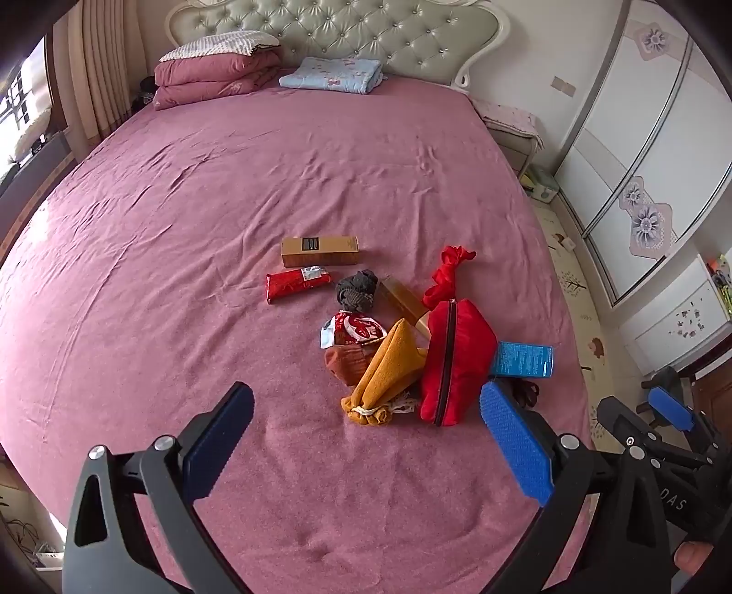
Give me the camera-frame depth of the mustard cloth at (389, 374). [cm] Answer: 30.1 centimeters
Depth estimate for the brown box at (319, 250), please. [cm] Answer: 44.5 centimeters
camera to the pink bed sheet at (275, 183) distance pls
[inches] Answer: 22.8 inches
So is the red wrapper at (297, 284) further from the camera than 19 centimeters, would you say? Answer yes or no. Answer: yes
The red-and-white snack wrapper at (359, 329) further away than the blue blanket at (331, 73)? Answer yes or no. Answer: no
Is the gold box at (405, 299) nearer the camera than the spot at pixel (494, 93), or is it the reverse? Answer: the gold box at (405, 299)
